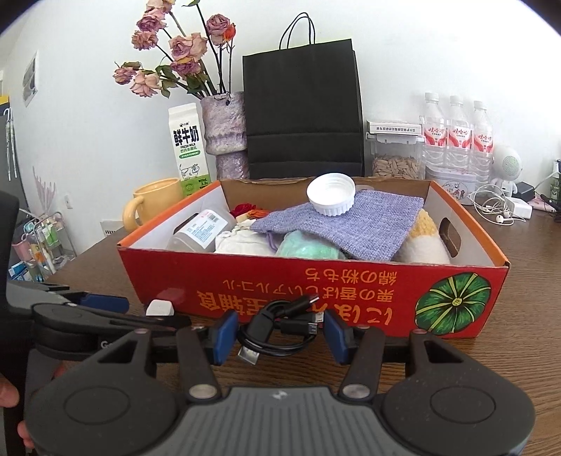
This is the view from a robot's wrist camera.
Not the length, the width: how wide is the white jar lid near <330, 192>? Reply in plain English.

The white jar lid near <330, 192>: about 0.04 m.

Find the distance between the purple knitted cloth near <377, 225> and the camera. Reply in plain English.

Roughly 0.20 m from the viewpoint.

